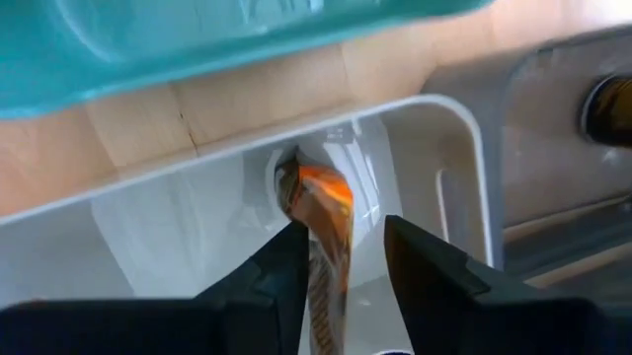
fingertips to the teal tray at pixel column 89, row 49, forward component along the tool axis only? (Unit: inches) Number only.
2.8
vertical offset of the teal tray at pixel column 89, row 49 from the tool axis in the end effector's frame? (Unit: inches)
2.3 up
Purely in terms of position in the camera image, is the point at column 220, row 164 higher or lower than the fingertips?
higher
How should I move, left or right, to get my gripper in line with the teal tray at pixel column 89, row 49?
left
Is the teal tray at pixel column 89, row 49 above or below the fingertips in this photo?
above
